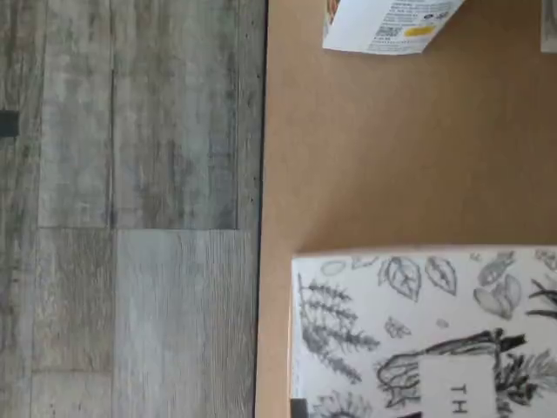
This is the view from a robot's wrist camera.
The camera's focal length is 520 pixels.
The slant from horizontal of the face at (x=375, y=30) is 89°.
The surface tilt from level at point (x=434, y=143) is 0°.
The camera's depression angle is 86°.
